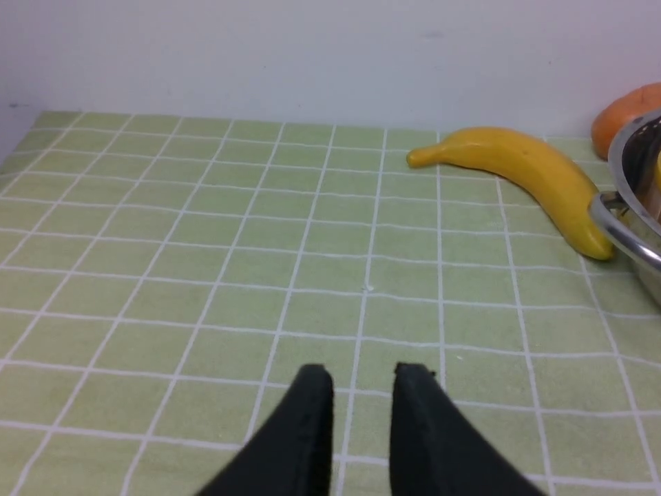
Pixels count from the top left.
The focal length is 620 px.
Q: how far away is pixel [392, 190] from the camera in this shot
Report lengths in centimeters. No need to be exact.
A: 47 cm
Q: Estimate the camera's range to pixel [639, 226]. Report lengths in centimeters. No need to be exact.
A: 31 cm
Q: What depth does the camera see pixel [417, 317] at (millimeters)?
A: 357 mm
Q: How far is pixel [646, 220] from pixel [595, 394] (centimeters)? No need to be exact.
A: 9 cm
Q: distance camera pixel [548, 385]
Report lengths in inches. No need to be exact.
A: 12 in
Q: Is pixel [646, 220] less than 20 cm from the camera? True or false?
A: False
